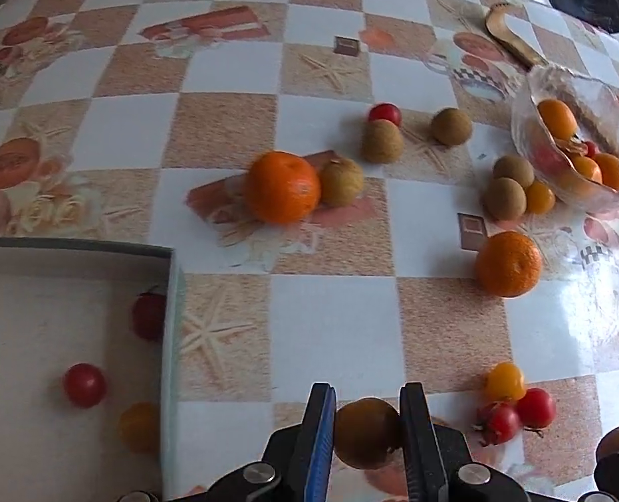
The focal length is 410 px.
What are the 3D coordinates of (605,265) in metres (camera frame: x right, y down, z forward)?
(0.211, 0.006, 0.239)

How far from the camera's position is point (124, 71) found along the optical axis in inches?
10.06

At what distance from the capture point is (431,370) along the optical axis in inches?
7.61

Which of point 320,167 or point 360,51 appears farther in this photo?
point 360,51

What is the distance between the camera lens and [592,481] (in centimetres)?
17.1

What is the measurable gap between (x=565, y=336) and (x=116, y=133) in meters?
0.306

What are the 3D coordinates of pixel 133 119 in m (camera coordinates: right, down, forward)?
(-0.114, -0.085, 0.237)

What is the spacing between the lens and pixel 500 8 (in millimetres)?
321

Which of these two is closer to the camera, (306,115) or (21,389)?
(21,389)

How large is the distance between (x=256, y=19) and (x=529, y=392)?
0.327 m

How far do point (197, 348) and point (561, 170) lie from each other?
0.236 m

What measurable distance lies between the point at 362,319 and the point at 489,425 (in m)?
0.082

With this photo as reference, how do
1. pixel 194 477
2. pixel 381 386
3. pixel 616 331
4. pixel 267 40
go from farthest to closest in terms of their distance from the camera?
pixel 267 40 > pixel 616 331 > pixel 381 386 > pixel 194 477

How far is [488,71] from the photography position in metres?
0.310

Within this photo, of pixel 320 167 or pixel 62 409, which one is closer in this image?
pixel 62 409

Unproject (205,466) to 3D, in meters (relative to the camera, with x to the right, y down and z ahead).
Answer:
(-0.050, 0.094, 0.162)

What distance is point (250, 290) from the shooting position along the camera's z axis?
0.201 meters

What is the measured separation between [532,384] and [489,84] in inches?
9.52

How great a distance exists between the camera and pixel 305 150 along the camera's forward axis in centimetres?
24.2

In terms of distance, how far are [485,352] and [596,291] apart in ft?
0.354

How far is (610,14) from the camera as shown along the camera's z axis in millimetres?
1042

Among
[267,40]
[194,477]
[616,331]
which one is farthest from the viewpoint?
[267,40]

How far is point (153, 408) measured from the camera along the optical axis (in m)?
0.155
